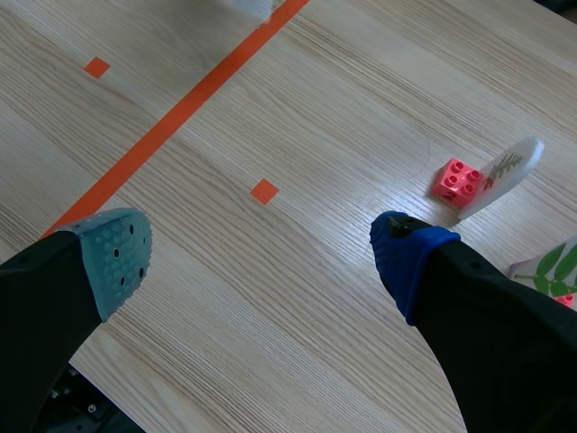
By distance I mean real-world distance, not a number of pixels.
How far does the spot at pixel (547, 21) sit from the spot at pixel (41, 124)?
Approximately 0.585 m.
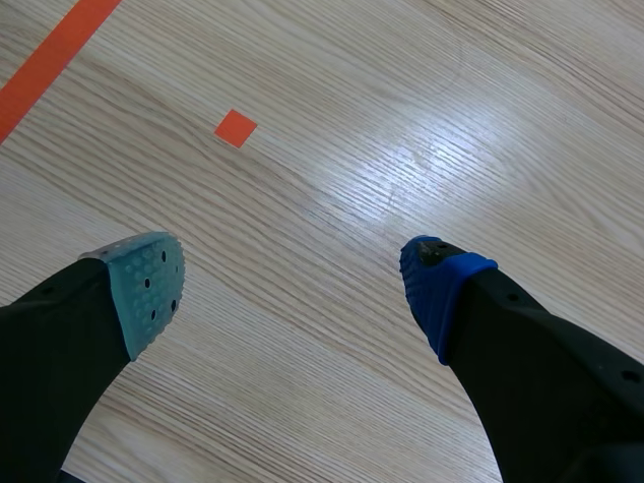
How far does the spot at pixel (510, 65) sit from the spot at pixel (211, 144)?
Approximately 0.229 m.
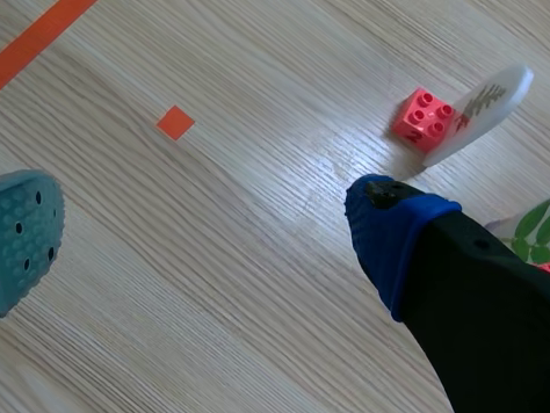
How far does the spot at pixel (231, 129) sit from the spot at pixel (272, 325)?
Approximately 0.139 m.
